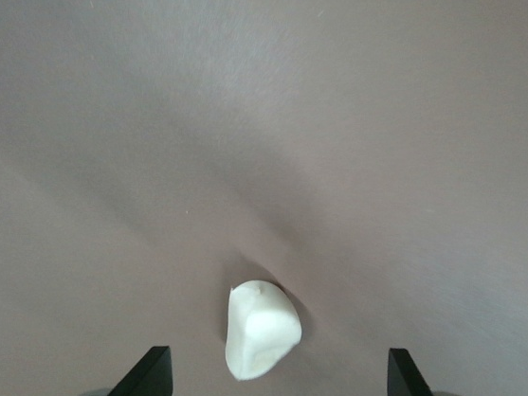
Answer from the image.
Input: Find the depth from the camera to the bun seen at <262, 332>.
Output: About 23.3 centimetres.
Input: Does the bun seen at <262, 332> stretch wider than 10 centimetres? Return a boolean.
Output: False
